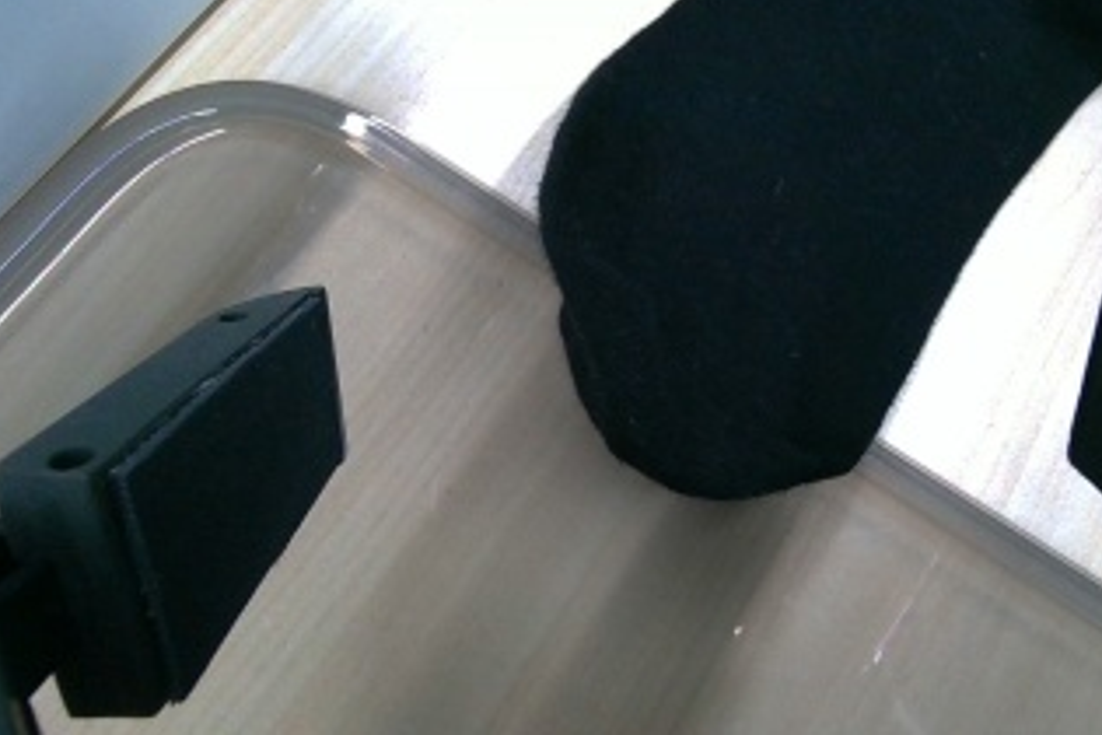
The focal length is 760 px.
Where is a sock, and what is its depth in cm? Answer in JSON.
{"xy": [799, 138], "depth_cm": 15.8}
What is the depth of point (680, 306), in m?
0.145
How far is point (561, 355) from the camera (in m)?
0.139
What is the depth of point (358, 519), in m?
0.127
